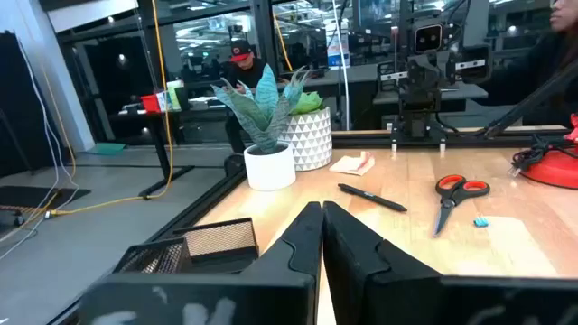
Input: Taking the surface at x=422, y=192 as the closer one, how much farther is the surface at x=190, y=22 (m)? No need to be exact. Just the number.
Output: 3.0
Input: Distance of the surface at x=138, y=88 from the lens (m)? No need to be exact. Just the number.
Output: 4.0
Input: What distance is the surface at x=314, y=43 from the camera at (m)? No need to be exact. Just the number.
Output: 3.2
